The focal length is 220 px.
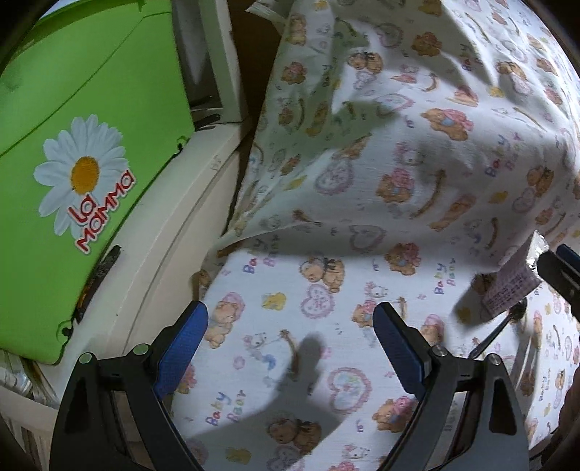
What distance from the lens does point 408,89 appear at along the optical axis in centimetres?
12.7

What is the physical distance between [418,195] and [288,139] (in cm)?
18.7

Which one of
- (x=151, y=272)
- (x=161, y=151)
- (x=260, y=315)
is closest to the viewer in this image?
(x=260, y=315)

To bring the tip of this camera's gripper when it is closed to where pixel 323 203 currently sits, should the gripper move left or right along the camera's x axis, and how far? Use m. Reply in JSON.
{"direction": "right", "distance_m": 0.022}

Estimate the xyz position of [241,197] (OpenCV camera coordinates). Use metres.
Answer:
(-0.065, -0.061, 0.299)

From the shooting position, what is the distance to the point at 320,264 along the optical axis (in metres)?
0.183

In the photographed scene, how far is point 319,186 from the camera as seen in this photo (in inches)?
5.31

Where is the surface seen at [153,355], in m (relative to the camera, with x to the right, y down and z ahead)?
(-0.051, 0.044, 0.065)

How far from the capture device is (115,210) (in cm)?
18.4

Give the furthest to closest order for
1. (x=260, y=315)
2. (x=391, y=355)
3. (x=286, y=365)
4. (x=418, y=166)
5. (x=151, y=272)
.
(x=151, y=272) → (x=260, y=315) → (x=286, y=365) → (x=418, y=166) → (x=391, y=355)

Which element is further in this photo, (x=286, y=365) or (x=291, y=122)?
(x=291, y=122)

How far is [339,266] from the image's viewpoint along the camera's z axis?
18.1 centimetres

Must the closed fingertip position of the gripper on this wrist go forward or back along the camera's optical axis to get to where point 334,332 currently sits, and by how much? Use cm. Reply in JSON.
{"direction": "forward", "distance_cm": 2.2}

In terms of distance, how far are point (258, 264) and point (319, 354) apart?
0.088 meters

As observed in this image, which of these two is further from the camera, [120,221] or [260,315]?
[120,221]

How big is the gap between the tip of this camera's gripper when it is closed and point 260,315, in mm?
46

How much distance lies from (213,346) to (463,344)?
206mm

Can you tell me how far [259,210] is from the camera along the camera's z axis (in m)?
0.167

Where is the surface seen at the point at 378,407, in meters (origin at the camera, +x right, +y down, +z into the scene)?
(0.063, 0.117, 0.115)

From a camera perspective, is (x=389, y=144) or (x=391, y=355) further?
(x=389, y=144)

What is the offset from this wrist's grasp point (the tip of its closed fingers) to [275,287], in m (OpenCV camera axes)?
(-0.010, 0.002, 0.046)

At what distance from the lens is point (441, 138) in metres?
0.096

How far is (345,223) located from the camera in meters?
0.153

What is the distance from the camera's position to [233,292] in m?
0.177

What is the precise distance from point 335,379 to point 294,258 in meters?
0.102

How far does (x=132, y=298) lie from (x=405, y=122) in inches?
10.22

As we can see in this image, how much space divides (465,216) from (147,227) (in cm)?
29.8
